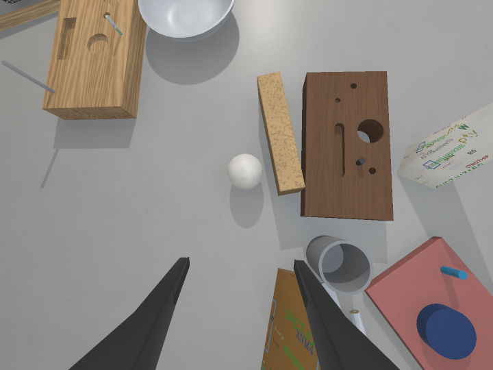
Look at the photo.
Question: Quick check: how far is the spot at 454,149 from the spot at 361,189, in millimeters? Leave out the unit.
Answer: 89

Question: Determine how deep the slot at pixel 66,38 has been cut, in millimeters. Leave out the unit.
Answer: 8

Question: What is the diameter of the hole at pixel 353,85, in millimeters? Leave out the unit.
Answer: 7

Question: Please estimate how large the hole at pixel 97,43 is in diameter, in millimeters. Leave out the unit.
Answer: 31

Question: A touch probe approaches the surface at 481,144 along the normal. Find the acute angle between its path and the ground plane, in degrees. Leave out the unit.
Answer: 20

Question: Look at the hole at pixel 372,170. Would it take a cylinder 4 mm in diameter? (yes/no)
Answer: Yes

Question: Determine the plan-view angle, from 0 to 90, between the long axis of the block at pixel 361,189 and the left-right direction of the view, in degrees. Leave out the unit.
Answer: 87

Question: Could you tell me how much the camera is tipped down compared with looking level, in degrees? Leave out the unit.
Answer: 80

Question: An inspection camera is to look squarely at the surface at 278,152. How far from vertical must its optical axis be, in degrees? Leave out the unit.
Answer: 0

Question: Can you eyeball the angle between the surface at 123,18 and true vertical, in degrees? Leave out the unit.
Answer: 90

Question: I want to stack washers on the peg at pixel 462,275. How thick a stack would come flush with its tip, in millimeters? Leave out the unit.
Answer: 22

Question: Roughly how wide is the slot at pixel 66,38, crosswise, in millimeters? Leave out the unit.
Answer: 20

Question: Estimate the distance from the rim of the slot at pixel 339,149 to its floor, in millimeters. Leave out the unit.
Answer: 8

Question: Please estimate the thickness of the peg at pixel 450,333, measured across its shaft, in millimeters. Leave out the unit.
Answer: 45

